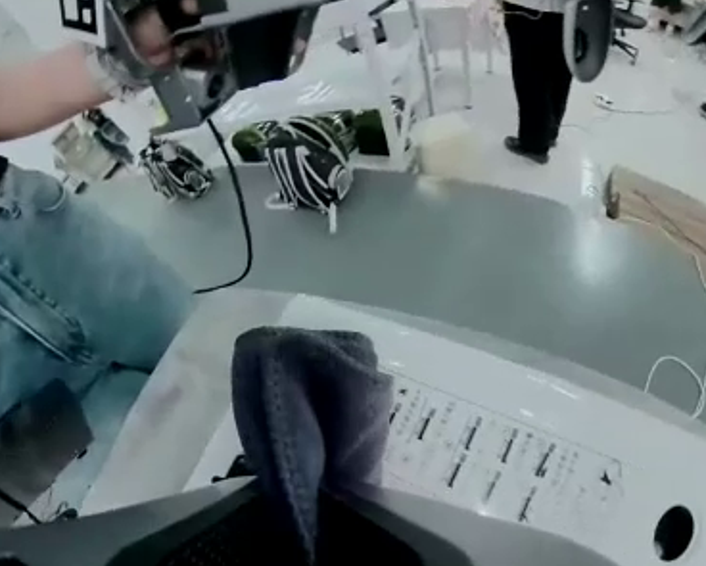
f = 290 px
Prompt: Is point <156, 407> set back farther from the camera than point <158, 213>?
Response: no

Prompt: How far is point <165, 196> from where the picture was taken in feet? A rough figure will do.
Response: 6 ft

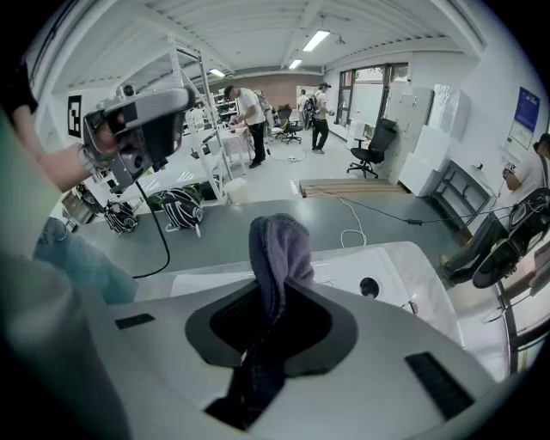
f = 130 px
Prompt: Is point <311, 163> set back farther from the camera than point <380, 198>?
Response: yes

Prompt: How far is point <363, 233> from where the picture was taken in feet? A rough figure will do.
Response: 3 ft

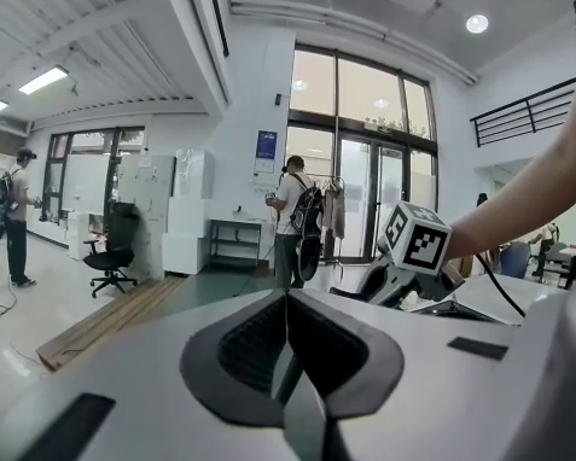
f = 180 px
Prompt: How far is point <263, 79> from where the picture was taken in feet? A rough figure will do.
Response: 8 ft

